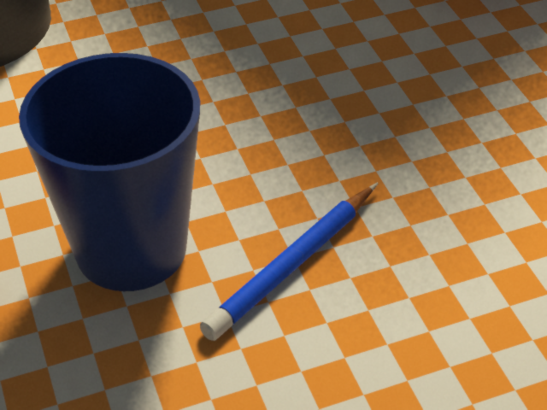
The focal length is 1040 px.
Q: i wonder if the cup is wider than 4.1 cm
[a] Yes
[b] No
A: a
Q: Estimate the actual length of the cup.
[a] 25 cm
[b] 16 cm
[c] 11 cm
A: c
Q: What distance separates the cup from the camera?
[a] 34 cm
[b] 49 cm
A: b
